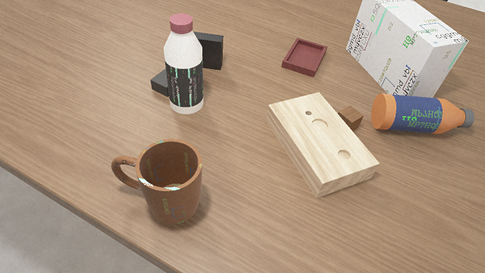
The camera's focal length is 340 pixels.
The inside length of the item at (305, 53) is 8.0cm.
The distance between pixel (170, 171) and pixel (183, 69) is 14.5cm.
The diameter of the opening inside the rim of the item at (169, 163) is 6.3cm.
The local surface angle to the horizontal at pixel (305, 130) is 0 degrees.
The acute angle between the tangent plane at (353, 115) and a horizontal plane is 1 degree.
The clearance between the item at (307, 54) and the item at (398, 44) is 4.7cm.
